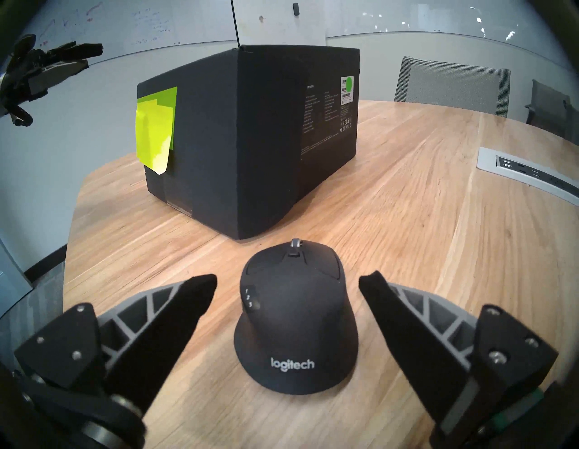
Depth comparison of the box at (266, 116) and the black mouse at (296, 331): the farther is the box.
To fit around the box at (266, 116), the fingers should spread 151 millimetres.
